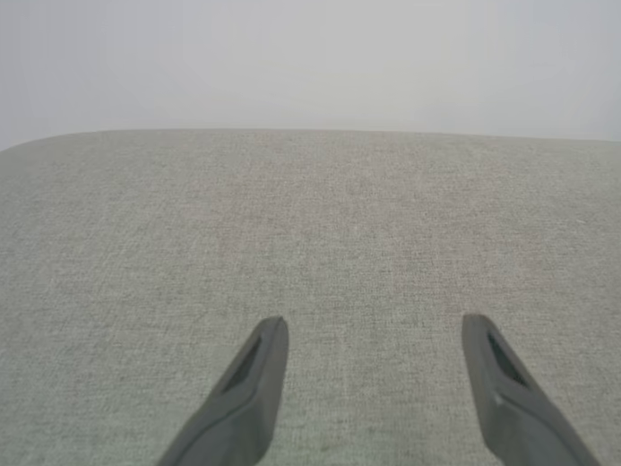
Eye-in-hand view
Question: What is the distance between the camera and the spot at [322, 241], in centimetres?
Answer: 24.0

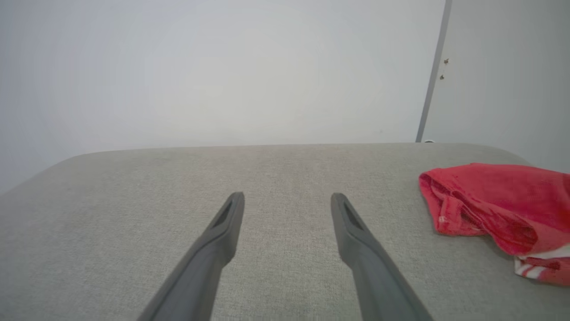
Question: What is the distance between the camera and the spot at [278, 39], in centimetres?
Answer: 52.2

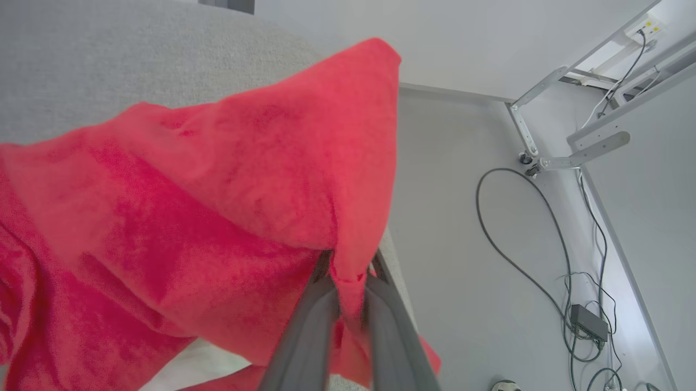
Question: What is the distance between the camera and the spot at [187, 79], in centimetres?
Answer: 22.1

